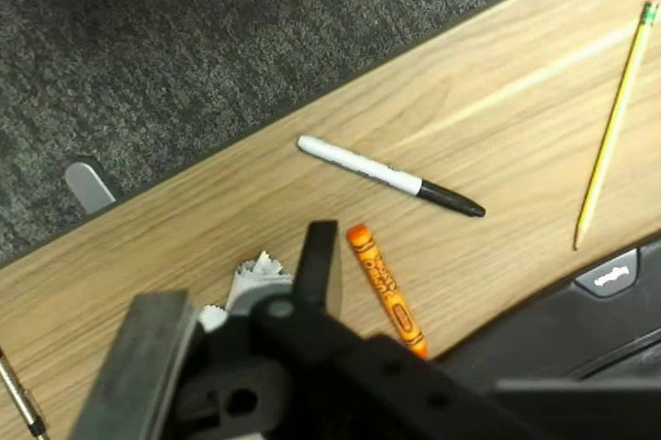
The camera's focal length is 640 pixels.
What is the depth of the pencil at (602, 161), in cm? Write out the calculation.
Actual span ≈ 17.4 cm
Edge pixels: (575, 248), (652, 2)
Apparent span = √((652 − 575)² + (248 − 2)²) = 258 px
Distance from the camera = focal length × actual span ÷ apparent span = 640 × 17.4 ÷ 258 = 43.2 cm
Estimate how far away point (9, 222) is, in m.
1.218
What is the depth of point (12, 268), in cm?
44.6
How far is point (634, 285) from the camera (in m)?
0.446
